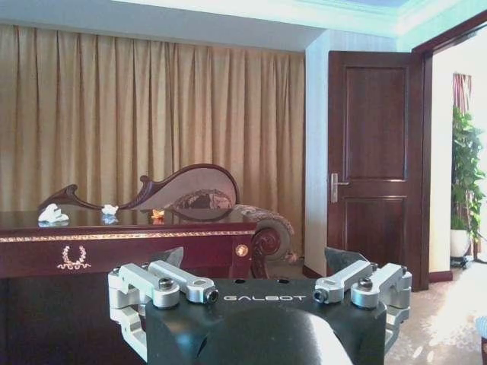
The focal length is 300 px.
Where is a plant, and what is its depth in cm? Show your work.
Pixel: (467, 197)
Edge pixels: (467, 229), (469, 114)
Size in pixels = sqrt((469 - 467)^2 + (229 - 114)^2) = 115 px
Real size: about 119.0 cm
Distance from the camera = focal length * real size / size in pixels = 300 * 119.0 / 115 = 310.4 cm
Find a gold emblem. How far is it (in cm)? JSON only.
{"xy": [78, 264], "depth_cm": 92.5}
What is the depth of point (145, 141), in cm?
295.9
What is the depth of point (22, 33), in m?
2.715
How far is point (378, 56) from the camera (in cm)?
243.9
